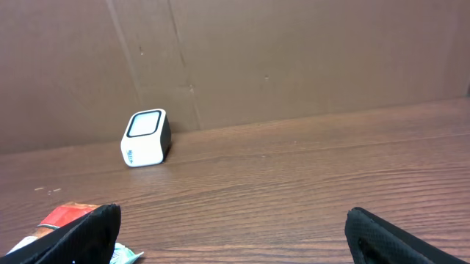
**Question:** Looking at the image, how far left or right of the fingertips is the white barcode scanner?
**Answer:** left by 7.4 inches

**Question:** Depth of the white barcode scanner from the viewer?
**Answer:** 19.9 inches

